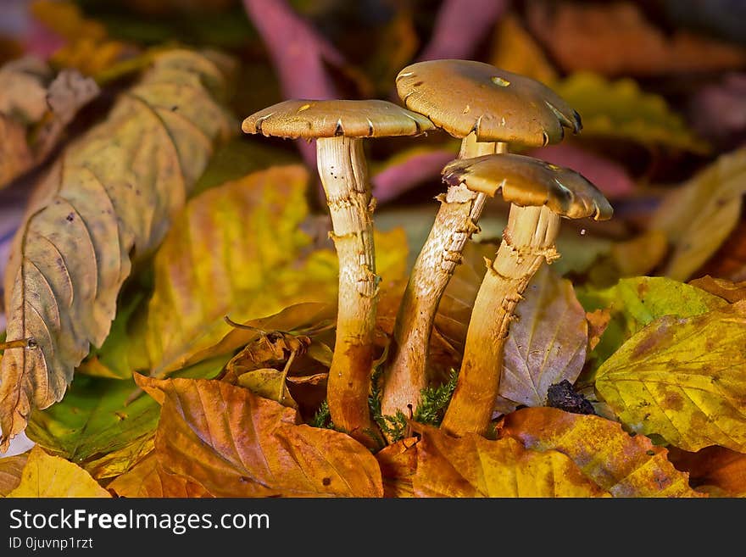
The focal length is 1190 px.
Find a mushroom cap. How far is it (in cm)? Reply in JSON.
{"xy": [336, 119], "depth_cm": 28.7}
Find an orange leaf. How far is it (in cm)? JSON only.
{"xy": [254, 444], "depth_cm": 30.8}
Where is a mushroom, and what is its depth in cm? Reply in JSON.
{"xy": [458, 215], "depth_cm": 31.7}
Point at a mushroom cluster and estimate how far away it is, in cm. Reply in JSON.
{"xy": [456, 220], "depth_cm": 31.8}
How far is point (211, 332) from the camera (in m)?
0.377
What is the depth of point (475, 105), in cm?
28.6
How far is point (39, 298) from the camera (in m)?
0.351
